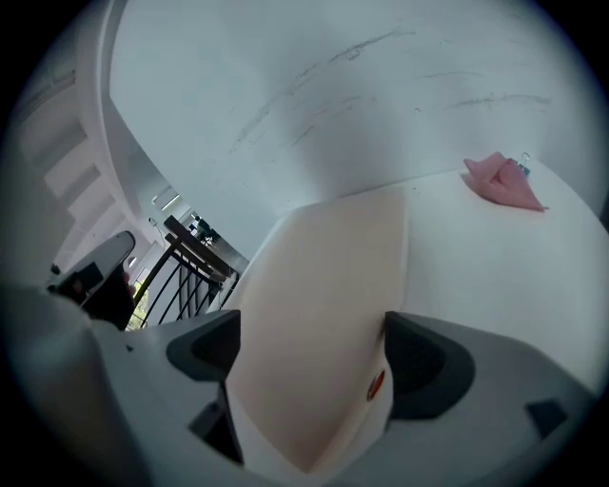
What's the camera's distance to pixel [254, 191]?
about 47.7 centimeters
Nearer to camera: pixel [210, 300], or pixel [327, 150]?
pixel [327, 150]
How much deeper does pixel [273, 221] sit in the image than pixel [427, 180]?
about 31.5 centimeters
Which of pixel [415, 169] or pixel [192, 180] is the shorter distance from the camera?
pixel [415, 169]
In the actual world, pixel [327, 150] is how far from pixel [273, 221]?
about 34.7 centimeters
